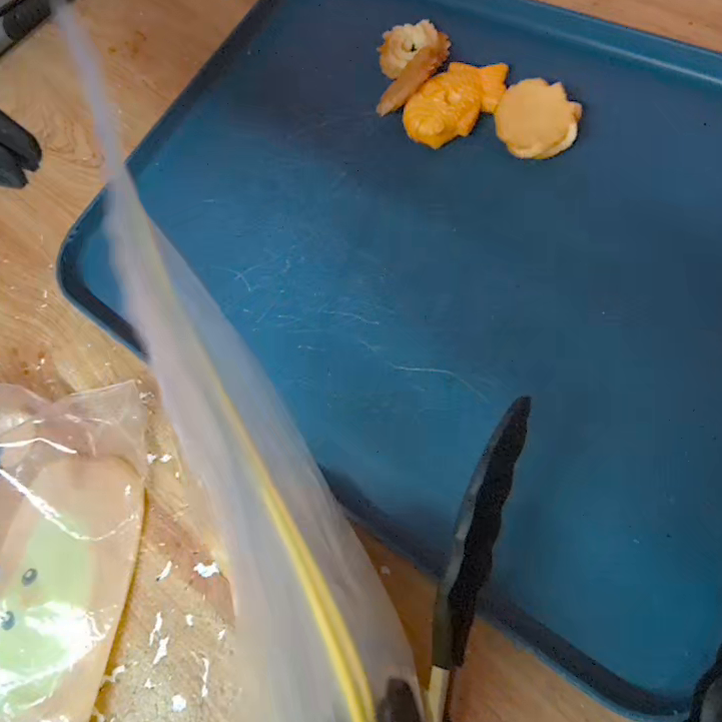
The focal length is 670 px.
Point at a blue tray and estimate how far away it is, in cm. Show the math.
Location: (679, 278)
Endpoints: (353, 515), (678, 43)
Size in the image = √((678 − 353)² + (515 − 43)²) = 573 px
Real size ≈ 27.4 cm
Depth = focal length × real size / size in the image = 670 × 27.4 / 573 = 32.0 cm
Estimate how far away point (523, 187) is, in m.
0.339
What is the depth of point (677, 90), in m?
0.343
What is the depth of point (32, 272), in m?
0.404
